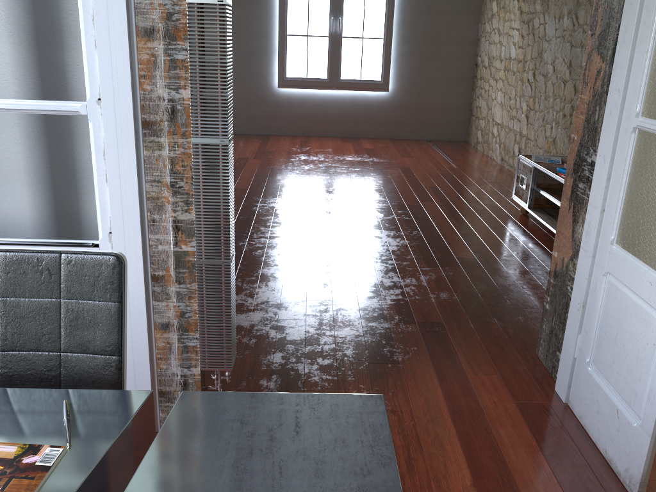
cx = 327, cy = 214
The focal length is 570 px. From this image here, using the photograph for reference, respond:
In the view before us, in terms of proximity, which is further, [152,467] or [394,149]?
[394,149]

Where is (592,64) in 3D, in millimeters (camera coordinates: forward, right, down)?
(2224, 1036, -588)

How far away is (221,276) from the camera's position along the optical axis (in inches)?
72.7

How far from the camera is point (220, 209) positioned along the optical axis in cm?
179

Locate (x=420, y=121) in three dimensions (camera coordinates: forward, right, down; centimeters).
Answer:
(832, 136, -136)

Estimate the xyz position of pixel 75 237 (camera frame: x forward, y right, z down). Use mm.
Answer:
(2214, -984, 90)

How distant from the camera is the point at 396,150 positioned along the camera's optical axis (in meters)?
7.48

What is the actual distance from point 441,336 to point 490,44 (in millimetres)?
5624

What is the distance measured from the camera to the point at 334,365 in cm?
254

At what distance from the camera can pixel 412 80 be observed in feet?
26.7

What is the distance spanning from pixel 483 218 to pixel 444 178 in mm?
1409

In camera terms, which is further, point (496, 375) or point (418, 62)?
point (418, 62)

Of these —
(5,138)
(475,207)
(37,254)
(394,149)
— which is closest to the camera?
(37,254)

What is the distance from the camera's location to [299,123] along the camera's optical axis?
8.29m

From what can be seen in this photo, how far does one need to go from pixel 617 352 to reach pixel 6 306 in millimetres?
1891

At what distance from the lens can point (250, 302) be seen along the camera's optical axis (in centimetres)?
310

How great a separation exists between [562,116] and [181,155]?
4.39 m

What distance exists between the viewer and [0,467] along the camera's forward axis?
3.23ft

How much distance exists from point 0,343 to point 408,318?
209cm

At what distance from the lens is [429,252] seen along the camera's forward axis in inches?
155

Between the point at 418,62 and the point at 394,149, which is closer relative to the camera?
the point at 394,149

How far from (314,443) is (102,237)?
3.61 ft

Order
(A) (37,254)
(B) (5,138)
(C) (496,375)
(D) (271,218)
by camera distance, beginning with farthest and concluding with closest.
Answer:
1. (D) (271,218)
2. (C) (496,375)
3. (B) (5,138)
4. (A) (37,254)
